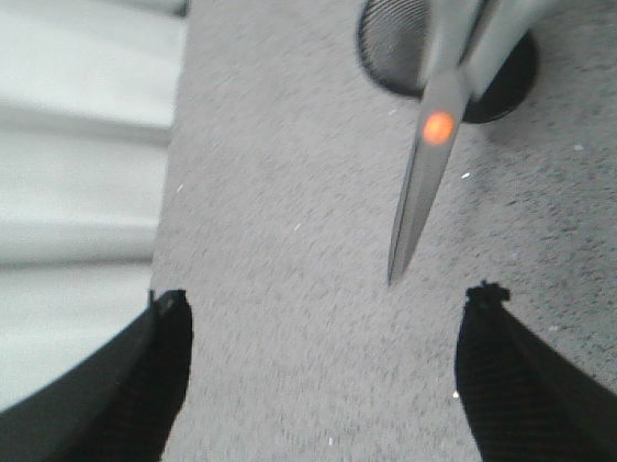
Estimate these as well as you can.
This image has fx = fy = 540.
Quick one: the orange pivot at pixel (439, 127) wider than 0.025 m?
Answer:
No
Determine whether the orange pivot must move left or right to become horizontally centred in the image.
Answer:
Left
